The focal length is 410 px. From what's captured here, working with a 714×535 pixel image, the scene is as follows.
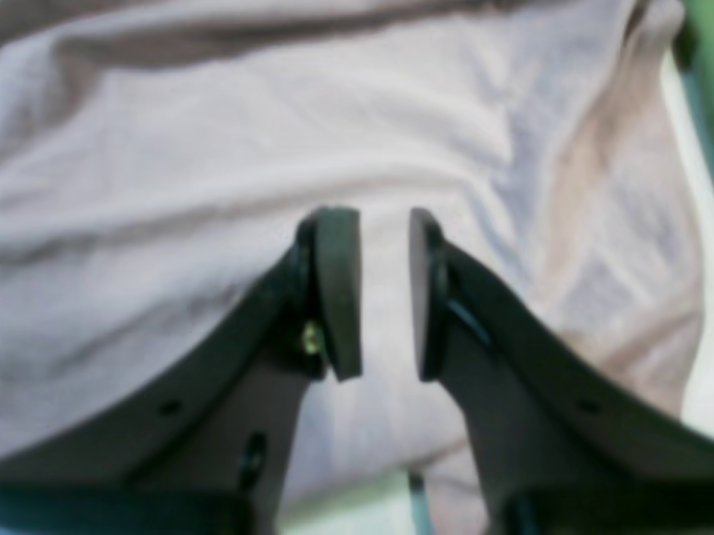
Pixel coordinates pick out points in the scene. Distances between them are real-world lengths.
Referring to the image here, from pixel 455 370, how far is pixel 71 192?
0.213 meters

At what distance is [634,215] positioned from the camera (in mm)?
185

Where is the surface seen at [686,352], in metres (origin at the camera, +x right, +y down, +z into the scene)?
(0.148, 0.038, 0.172)

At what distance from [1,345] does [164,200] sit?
0.100 meters

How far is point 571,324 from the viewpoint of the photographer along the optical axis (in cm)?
17.8

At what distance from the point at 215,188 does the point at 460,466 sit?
172mm

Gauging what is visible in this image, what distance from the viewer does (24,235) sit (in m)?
0.209

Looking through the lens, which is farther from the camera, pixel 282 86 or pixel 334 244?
pixel 282 86

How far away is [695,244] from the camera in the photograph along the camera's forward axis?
17.9cm

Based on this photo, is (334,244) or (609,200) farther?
(609,200)

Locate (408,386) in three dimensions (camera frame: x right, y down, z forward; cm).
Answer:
(2.3, 5.3, 18.0)

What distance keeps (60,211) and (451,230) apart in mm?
192

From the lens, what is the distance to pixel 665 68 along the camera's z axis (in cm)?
19.7

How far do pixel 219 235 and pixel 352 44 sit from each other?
0.398 ft

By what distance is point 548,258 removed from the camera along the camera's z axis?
7.29 inches

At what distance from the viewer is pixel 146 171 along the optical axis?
0.211m

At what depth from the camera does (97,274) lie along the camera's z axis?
20.2 centimetres

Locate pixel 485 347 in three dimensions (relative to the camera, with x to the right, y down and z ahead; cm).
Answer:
(2.3, 1.5, 7.3)

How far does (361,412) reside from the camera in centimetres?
18.0

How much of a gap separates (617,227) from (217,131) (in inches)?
7.96
